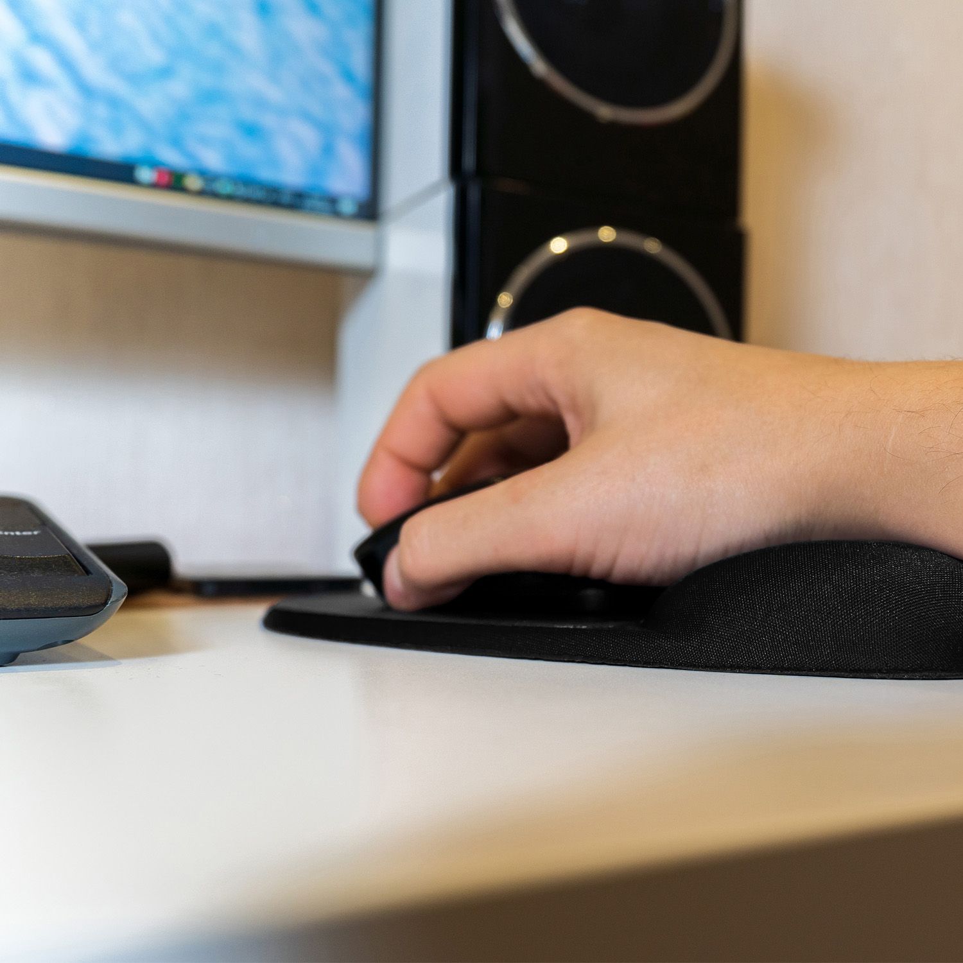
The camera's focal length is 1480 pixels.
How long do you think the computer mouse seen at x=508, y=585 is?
Around 0.098 m
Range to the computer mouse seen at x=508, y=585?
Around 0.503 m
